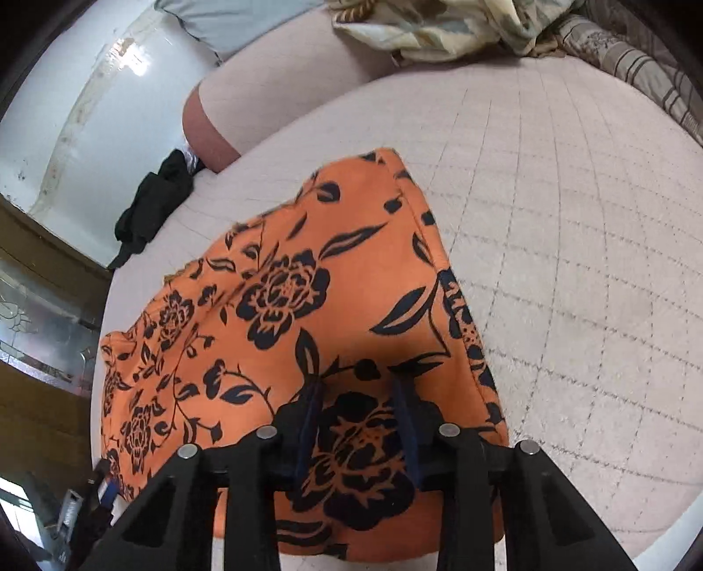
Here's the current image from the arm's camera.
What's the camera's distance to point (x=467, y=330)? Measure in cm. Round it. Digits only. 11
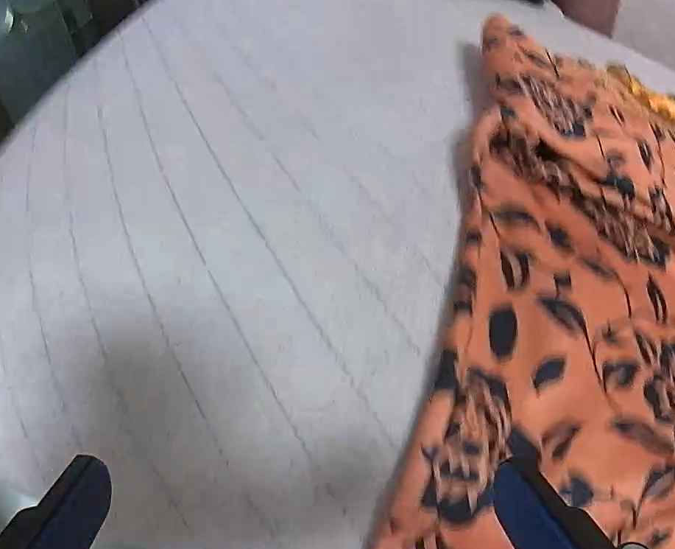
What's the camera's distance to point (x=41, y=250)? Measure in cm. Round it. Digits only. 25
